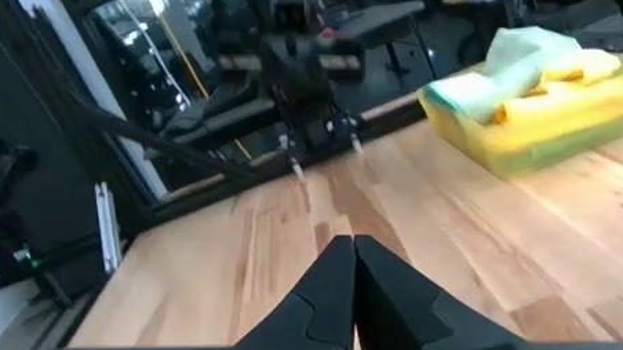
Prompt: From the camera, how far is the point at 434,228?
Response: 44.6 cm.

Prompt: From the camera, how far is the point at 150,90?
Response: 297.0 cm.

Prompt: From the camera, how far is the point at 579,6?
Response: 263.1 cm.

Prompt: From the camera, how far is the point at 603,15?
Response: 267.2 cm.

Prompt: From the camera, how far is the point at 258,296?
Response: 45.8 cm.

